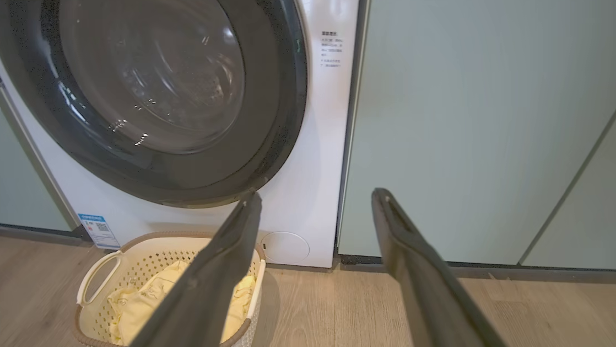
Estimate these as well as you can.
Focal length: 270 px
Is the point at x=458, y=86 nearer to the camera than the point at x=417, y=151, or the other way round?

point at x=458, y=86

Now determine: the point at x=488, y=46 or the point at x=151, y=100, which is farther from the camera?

point at x=151, y=100

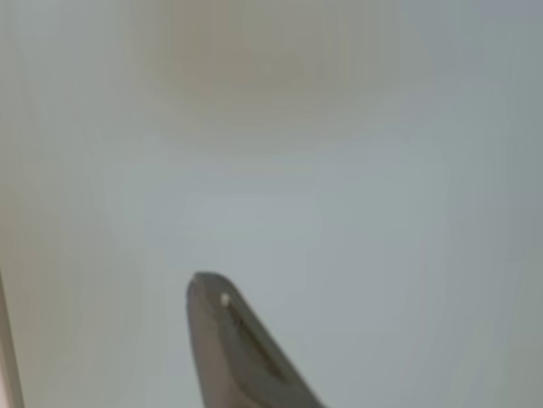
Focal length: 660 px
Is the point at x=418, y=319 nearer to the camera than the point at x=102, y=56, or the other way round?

point at x=102, y=56

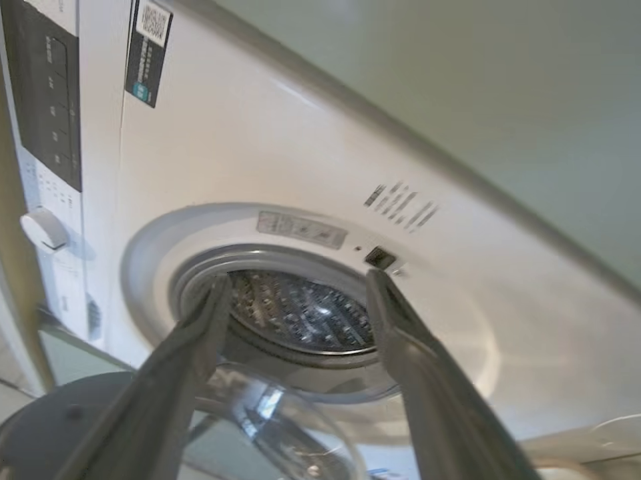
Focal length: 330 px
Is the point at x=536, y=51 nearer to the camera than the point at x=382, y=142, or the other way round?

point at x=536, y=51

